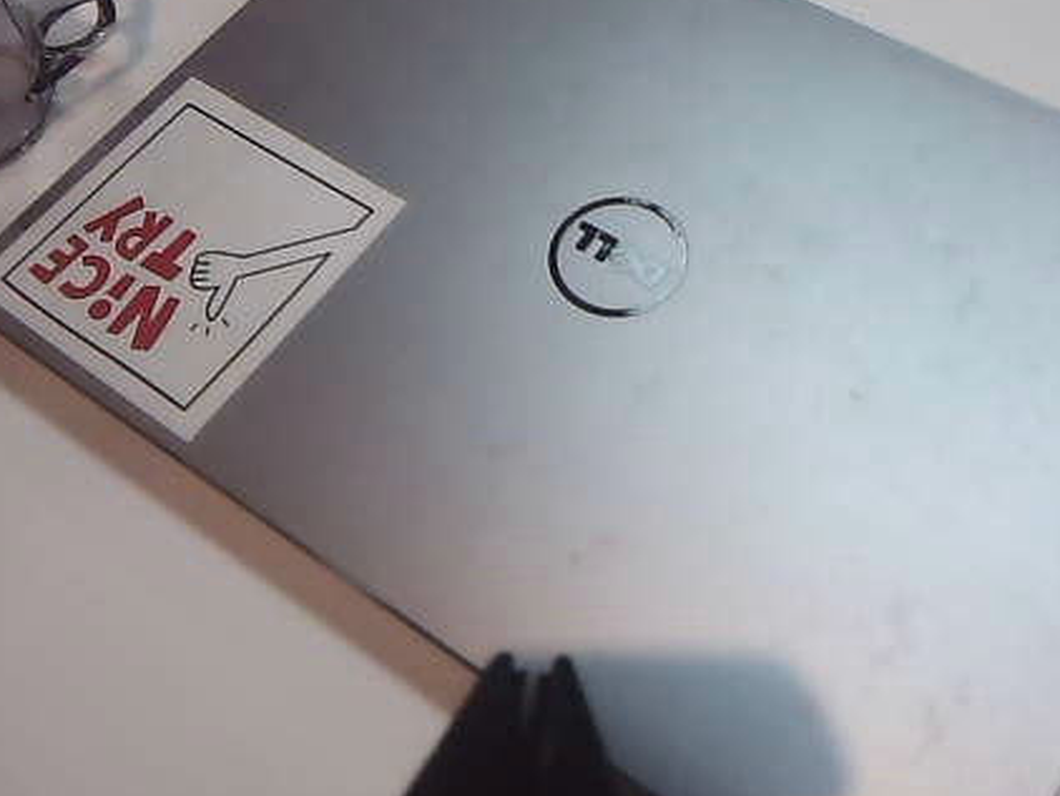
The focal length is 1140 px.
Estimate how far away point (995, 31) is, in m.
0.391
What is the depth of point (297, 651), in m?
0.296
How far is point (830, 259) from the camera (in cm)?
32.5
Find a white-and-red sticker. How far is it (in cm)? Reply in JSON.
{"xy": [212, 227], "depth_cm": 34.1}
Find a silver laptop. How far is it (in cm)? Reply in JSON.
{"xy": [664, 327], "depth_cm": 31.7}
